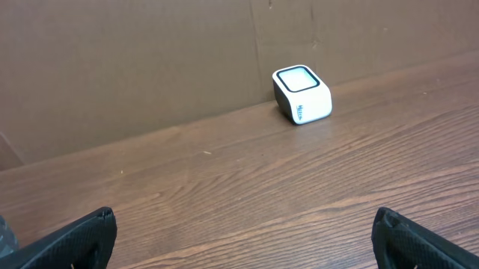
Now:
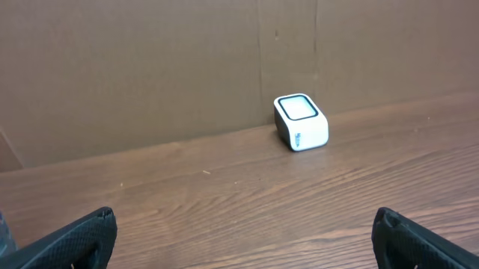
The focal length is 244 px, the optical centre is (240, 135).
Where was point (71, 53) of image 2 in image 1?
[56, 40]
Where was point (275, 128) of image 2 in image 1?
[276, 104]
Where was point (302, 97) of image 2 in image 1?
[302, 68]
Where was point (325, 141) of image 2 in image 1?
[329, 112]
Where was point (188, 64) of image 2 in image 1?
[179, 43]
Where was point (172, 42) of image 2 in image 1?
[160, 20]
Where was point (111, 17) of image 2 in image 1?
out of view
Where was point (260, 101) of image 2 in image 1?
[259, 77]
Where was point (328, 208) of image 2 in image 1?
[336, 177]
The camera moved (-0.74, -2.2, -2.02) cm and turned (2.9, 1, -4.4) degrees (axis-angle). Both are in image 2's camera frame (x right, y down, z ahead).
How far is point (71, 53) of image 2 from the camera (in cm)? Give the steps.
Match in image 1: (56, 40)
Lens distortion: small
Corrected for the turn = (56, 40) rotated by (-2.9, -1, 4.4) degrees = (60, 39)
Shift in y = 39 - 53 = -14 px
Pixels from centre = 39 - 135 = -96 px
Depth = (focal length * move down - pixels from centre * move ahead) / shift = (244 * (-2.2) - (-96) * (-2.02)) / (-14) = (-536.8 - 193.92) / (-14) = -730.72 / (-14) = 52.2 cm
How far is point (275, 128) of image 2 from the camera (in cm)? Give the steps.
Match in image 1: (276, 104)
Lens distortion: small
Corrected for the turn = (276, 104) rotated by (-2.9, -1, 4.4) degrees = (273, 119)
Shift in y = 119 - 128 = -9 px, too small to triangulate
Depth by eye: about 64.1 cm
